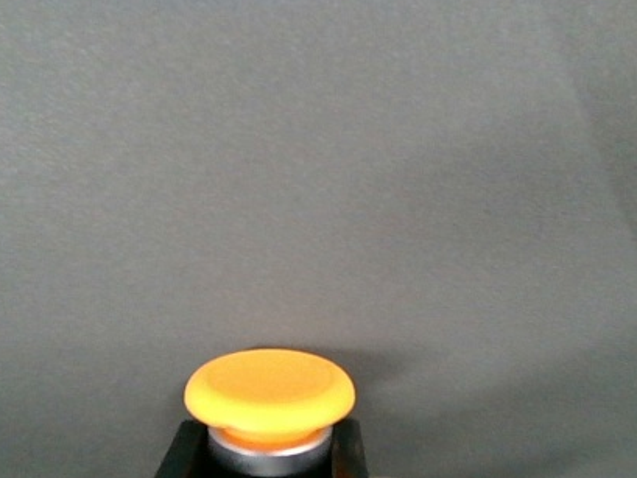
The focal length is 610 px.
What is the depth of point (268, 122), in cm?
15.2
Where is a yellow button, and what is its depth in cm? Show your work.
Position in the image: (268, 397)
Edge pixels: (184, 399), (354, 399)
Apparent span = 354 - 184 = 170 px
Physical span ≈ 4.0 cm
Depth = focal length * physical span / apparent span = 610 * 4.0 / 170 = 14.4 cm
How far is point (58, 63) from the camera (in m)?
0.150
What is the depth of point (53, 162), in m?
0.154
